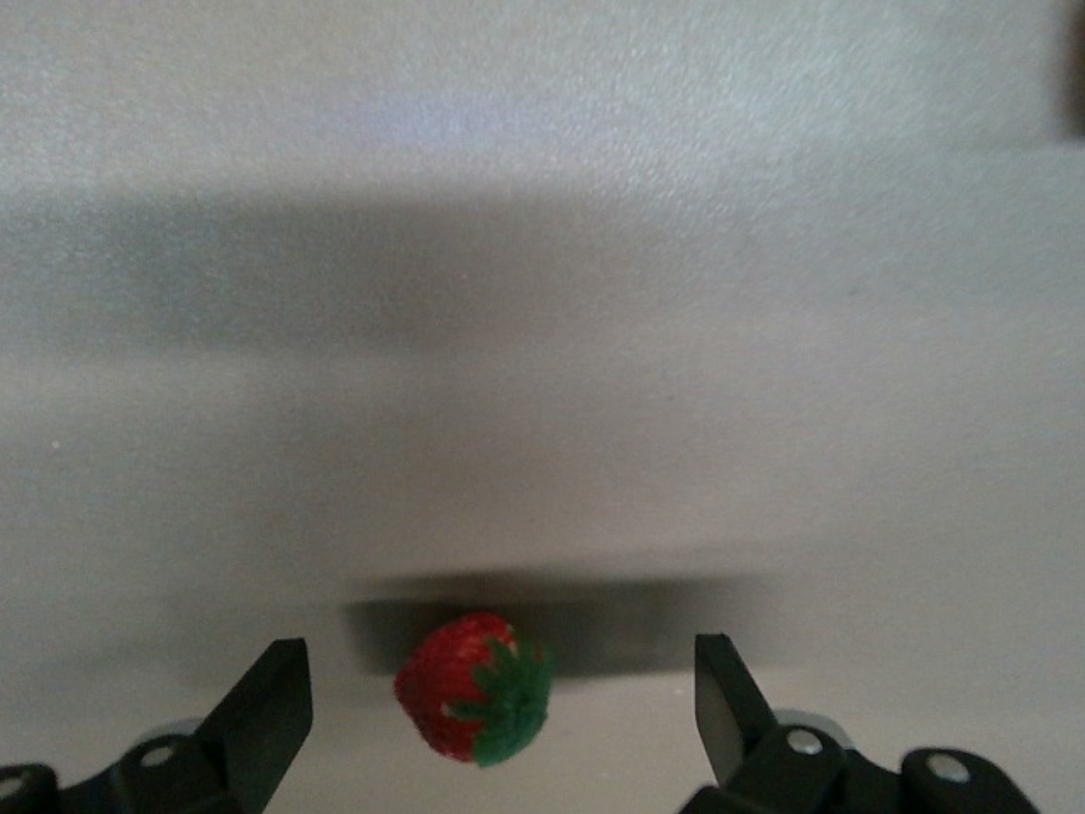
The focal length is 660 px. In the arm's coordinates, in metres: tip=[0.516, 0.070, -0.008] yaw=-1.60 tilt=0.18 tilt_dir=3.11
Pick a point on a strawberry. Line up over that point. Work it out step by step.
Strawberry: pixel (472, 687)
Going straight down, the gripper lands at: (503, 648)
Gap right in the image ≈ -0.005 m
Gap up in the image ≈ 0.007 m, ignoring height (the point only appears below the landing spot because of the viewpoint)
Image right, in the arm's axes = (cos(yaw), sin(yaw)) = (cos(-1.60), sin(-1.60)) = (-0.029, -1.000)
Image up, in the arm's axes = (-sin(yaw), cos(yaw)) = (1.000, -0.029)
Move = gap right · image right + gap up · image up = -0.005 · (-0.029, -1.000) + 0.007 · (1.000, -0.029) = (0.007, 0.005) m
Goal = tip + move = (0.516, 0.070) + (0.007, 0.005) = (0.523, 0.075) m
Distance to move = √(0.007² + 0.005²) = 0.009 m
Lined up already (within 0.02 m)? 0.009 < 0.02, so yes
